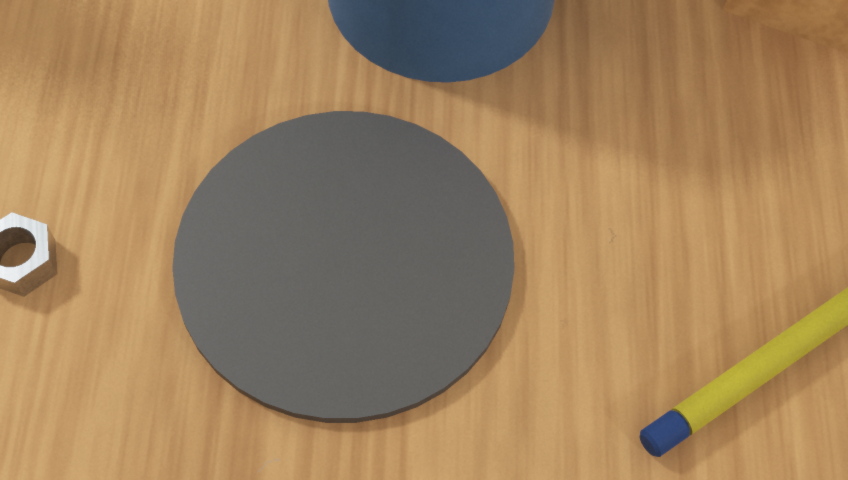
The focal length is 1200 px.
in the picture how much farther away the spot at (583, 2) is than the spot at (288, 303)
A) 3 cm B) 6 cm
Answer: B) 6 cm
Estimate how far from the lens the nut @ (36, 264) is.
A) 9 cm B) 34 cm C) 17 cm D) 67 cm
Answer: B) 34 cm
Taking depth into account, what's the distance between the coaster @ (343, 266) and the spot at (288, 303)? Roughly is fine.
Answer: 2 cm.
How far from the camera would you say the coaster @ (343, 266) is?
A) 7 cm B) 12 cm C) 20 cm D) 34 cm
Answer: D) 34 cm
